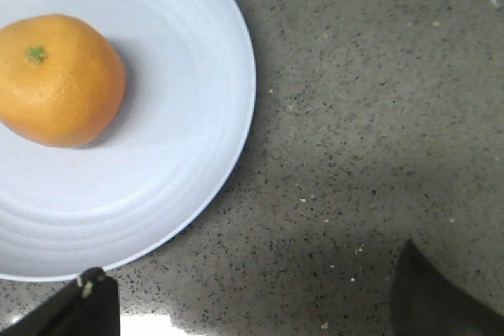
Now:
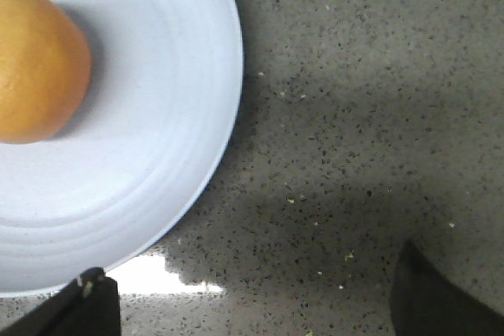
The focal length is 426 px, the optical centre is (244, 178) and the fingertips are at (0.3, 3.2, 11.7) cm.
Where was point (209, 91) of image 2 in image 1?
[227, 103]
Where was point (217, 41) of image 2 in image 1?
[233, 61]
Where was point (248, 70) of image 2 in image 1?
[260, 88]
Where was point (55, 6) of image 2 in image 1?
[99, 33]
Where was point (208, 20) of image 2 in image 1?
[225, 45]
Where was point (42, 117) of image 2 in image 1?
[85, 119]
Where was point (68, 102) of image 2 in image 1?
[107, 108]
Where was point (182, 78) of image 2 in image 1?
[203, 95]
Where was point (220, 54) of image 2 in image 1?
[235, 72]
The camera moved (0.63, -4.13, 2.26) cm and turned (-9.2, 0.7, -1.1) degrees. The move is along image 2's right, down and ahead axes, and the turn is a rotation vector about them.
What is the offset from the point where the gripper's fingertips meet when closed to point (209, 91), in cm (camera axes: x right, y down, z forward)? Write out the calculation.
Same point in image 1: (227, 103)
Lens distortion: small
With the camera's turn undone = (227, 103) rotated by (9.2, -0.7, 1.1) degrees = (223, 29)
Parallax in y = 29 - 91 = -62 px
Pixels from centre = 29 - 178 = -149 px
Depth = (focal length * move down - pixels from centre * move ahead) / parallax = (426 * (-4.13) - (-149) * 2.26) / (-62) = (-1759.38 - (-336.74)) / (-62) = -1422.64 / (-62) = 22.9 cm
Right of the camera = (x - centre x) * depth / focal length = (209 - 244) * 22.9 / 426 = -1.9 cm
Down from the camera = (y - centre y) * depth / focal length = (91 - 178) * 22.9 / 426 = -4.7 cm
Offset = (right, down, depth) - fingertips = (-1.9, -4.7, 22.9) - (0.3, 3.2, 11.7) = (-2.2, -7.9, 11.2) cm
Would closing now pinch that exact spot? no
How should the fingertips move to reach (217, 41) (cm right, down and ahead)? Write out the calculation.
Same point in image 1: (233, 61)
Lens distortion: small
With the camera's turn undone = (233, 61) rotated by (9.2, -0.7, 1.1) degrees = (230, -17)
Parallax in y = -17 - 41 = -58 px
Pixels from centre = -17 - 178 = -195 px
Depth = (focal length * move down - pixels from centre * move ahead) / parallax = (426 * (-4.13) - (-195) * 2.26) / (-58) = (-1759.38 - (-440.7)) / (-58) = -1318.68 / (-58) = 22.7 cm
Right of the camera = (x - centre x) * depth / focal length = (217 - 244) * 22.7 / 426 = -1.4 cm
Down from the camera = (y - centre y) * depth / focal length = (41 - 178) * 22.7 / 426 = -7.3 cm
Offset = (right, down, depth) - fingertips = (-1.4, -7.3, 22.7) - (0.3, 3.2, 11.7) = (-1.7, -10.5, 11.0) cm
Would closing now pinch that exact spot? no
